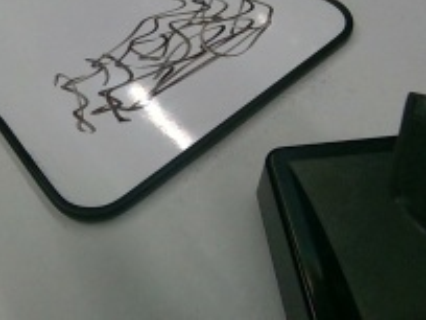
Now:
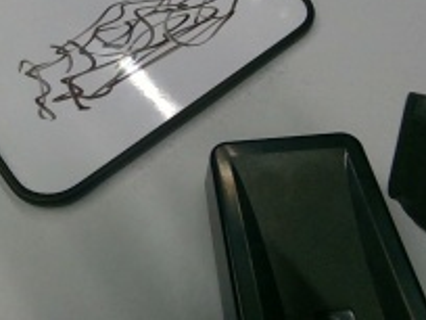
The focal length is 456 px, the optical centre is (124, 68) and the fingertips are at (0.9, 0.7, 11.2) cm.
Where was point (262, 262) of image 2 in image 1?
[332, 269]
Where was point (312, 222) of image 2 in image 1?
[383, 227]
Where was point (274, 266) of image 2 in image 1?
[346, 273]
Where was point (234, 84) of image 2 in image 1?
[277, 94]
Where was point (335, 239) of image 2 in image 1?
[410, 244]
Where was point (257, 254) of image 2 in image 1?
[327, 261]
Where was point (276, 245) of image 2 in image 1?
[347, 252]
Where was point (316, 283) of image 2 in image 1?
[394, 290]
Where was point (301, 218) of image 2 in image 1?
[371, 223]
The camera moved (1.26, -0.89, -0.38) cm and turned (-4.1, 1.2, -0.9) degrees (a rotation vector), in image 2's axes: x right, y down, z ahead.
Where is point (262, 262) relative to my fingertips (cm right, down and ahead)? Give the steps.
Same point in image 1: (332, 269)
Lens distortion: small
With the camera's turn undone = (332, 269) rotated by (4.1, -1.2, 0.9) degrees = (312, 233)
Disparity in x = 312 − 262 = 50 px
Pixels from centre = 312 − 124 = 188 px
Depth = (focal length × move right − pixels from centre × move ahead) ÷ disparity = (456 × 1.26 − 188 × (-0.38)) ÷ 50 = (574.56 − (-71.44)) ÷ 50 = 646 ÷ 50 = 12.9 cm
Right of the camera = (x − centre x) × depth ÷ focal length = (262 − 124) × 12.9 ÷ 456 = 3.9 cm
Down from the camera = (y − centre y) × depth ÷ focal length = (262 − 68) × 12.9 ÷ 456 = 5.5 cm
Offset = (right, down, depth) − fingertips = (3.9, 5.5, 12.9) − (0.9, 0.7, 11.2) = (3.0, 4.8, 1.7) cm
Between the fingers? no
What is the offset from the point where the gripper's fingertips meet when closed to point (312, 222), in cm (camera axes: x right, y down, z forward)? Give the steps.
Same point in image 1: (383, 227)
Lens distortion: small
With the camera's turn undone = (383, 227) rotated by (4.1, -1.2, 0.9) degrees = (363, 193)
Disparity in x = 363 − 312 = 51 px
Pixels from centre = 363 − 124 = 239 px
Depth = (focal length × move right − pixels from centre × move ahead) ÷ disparity = (456 × 1.26 − 239 × (-0.38)) ÷ 51 = (574.56 − (-90.82)) ÷ 51 = 665.38 ÷ 51 = 13.0 cm
Right of the camera = (x − centre x) × depth ÷ focal length = (312 − 124) × 13.0 ÷ 456 = 5.4 cm
Down from the camera = (y − centre y) × depth ÷ focal length = (222 − 68) × 13.0 ÷ 456 = 4.4 cm
Offset = (right, down, depth) − fingertips = (5.4, 4.4, 13.0) − (0.9, 0.7, 11.2) = (4.5, 3.7, 1.8) cm
Between the fingers? no
